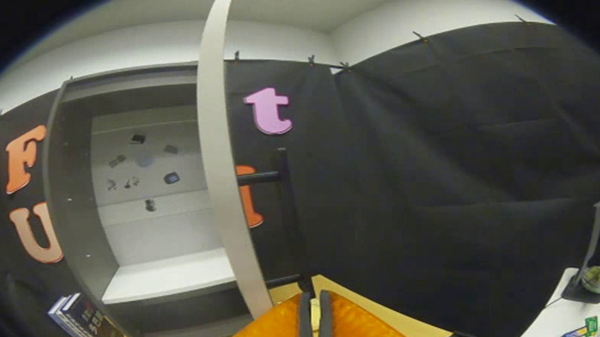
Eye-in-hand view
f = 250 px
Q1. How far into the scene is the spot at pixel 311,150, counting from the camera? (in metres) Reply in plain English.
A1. The spot at pixel 311,150 appears at a camera distance of 1.249 m.

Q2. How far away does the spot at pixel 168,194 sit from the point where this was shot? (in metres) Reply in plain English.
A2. Along the camera's viewing axis, the spot at pixel 168,194 is 0.709 m out.

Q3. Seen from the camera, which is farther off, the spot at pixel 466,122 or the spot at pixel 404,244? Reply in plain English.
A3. Depth comparison of the spot at pixel 466,122 and the spot at pixel 404,244: the farther is the spot at pixel 404,244.

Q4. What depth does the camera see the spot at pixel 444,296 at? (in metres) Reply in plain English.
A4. The distance between the lens and the spot at pixel 444,296 is 0.872 m.

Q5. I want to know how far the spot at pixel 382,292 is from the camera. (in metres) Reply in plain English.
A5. Along the camera's viewing axis, the spot at pixel 382,292 is 1.134 m out.

